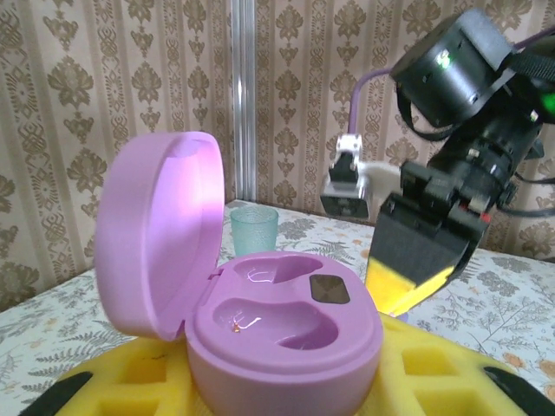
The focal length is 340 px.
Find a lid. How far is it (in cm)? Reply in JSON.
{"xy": [160, 210], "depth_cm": 7.2}
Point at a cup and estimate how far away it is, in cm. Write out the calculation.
Pixel: (253, 223)
Endpoints: (232, 232), (276, 226)
Apparent size = √((276 - 232)² + (232 - 226)²) = 44 px
Physical size ≈ 6.9 cm
Depth = focal length · physical size / apparent size = 340 · 6.9 / 44 = 53.3 cm
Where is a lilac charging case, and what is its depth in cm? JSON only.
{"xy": [282, 329], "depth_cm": 6.8}
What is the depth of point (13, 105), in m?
0.441
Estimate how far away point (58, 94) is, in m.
0.487
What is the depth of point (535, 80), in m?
0.234
